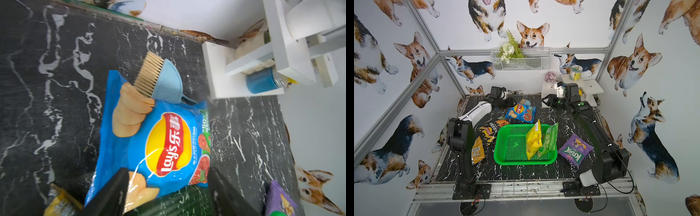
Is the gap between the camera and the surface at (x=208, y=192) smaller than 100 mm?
Nope.

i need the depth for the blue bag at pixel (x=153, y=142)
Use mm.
Around 138 mm.

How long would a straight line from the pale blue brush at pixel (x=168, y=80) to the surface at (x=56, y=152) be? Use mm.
Roughly 210 mm.

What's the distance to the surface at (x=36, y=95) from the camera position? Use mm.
The surface at (x=36, y=95) sits about 161 mm away.

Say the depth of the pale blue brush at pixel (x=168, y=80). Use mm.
Around 260 mm.

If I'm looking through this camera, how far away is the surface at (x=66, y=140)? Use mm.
Roughly 169 mm from the viewpoint.

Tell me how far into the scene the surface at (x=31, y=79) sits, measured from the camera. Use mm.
Looks like 161 mm.

